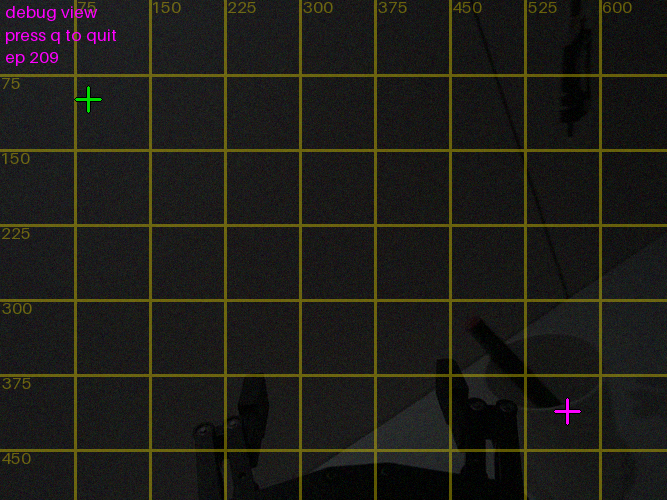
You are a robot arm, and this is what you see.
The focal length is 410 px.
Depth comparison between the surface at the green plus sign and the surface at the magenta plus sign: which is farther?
The surface at the green plus sign, by depth.
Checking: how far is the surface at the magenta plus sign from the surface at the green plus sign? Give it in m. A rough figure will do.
That's roughly 0.45 m.
